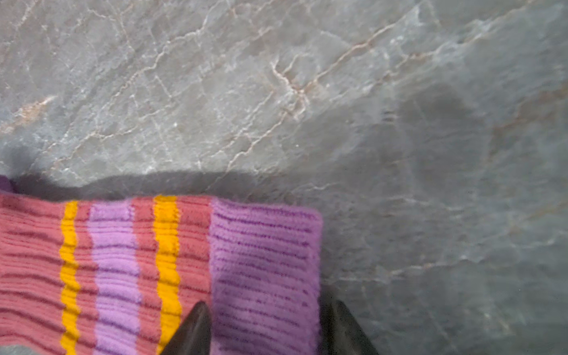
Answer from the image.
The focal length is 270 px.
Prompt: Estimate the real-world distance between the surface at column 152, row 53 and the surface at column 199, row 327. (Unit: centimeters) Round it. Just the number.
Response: 11

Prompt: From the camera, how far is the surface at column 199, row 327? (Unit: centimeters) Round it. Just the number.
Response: 8

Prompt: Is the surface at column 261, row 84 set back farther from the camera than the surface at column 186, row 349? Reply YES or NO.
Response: YES

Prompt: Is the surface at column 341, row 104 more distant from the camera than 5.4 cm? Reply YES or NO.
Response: YES

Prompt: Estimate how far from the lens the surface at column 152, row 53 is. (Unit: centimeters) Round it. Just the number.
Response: 12

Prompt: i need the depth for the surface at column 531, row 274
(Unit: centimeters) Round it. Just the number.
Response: 8

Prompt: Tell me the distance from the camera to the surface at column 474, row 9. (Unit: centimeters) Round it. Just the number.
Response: 8

